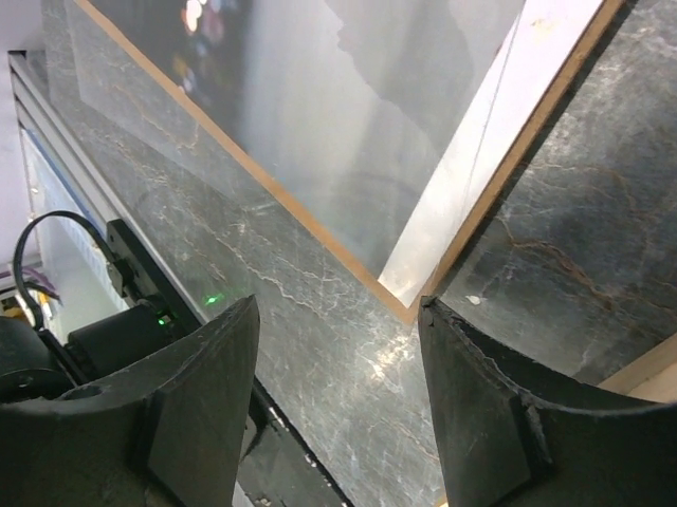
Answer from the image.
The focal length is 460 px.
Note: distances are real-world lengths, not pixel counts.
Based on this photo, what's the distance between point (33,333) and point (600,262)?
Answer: 30.9 cm.
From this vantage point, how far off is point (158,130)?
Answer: 26.9 cm.
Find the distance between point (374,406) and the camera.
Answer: 20.9 cm.
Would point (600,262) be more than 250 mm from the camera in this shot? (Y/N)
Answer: N.
